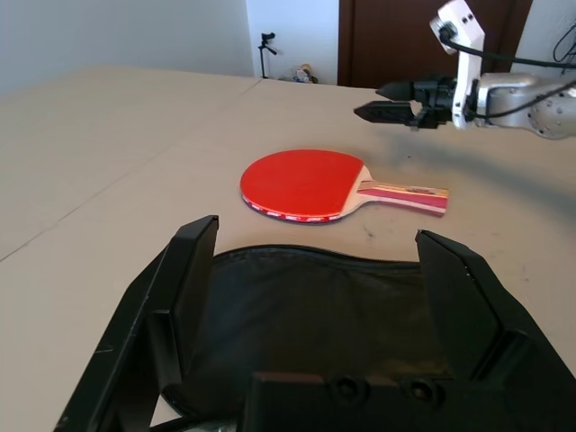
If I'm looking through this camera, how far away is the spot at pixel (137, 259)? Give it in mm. Around 366 millimeters
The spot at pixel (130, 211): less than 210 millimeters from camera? No
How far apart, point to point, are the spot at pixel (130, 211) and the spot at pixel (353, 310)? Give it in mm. Around 293 millimeters
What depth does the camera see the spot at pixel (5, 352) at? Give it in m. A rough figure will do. Around 0.29 meters
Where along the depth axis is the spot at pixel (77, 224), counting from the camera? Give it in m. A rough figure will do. Around 0.42 meters
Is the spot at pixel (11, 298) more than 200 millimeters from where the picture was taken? Yes
